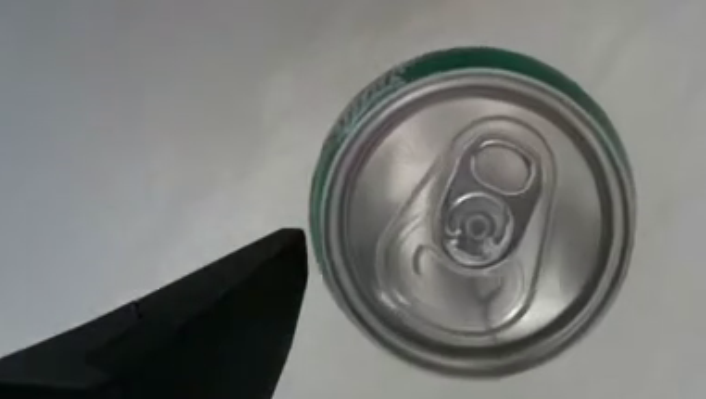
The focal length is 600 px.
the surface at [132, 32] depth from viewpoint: 23.7 centimeters
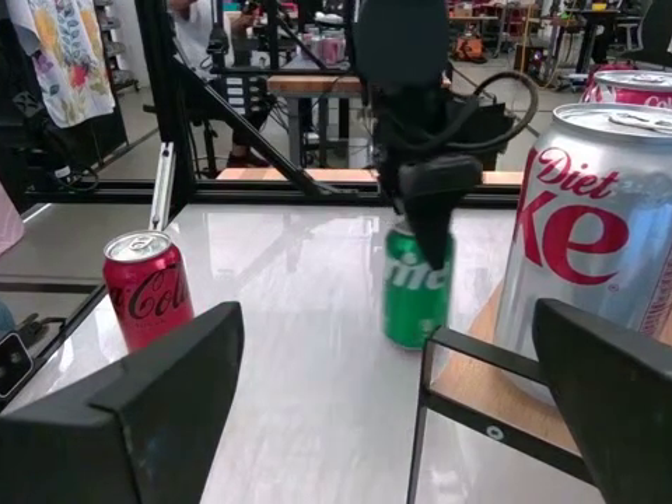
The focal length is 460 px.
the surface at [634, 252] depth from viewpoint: 15.1 centimeters
